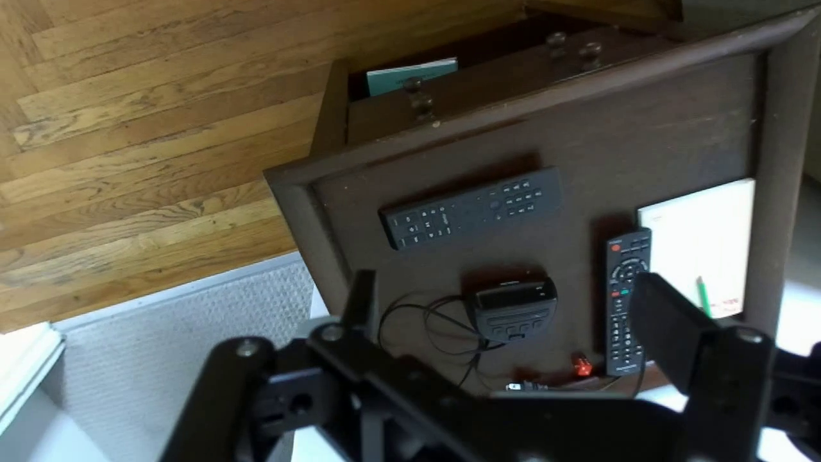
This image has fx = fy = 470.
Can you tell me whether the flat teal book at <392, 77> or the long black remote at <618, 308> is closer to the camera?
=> The long black remote
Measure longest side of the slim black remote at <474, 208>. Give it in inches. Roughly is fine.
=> 7 in
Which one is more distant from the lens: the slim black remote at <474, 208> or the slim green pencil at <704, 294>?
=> The slim green pencil
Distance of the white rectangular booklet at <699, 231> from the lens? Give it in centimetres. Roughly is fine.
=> 53 cm
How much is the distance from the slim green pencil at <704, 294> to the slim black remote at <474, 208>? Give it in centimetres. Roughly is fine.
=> 32 cm
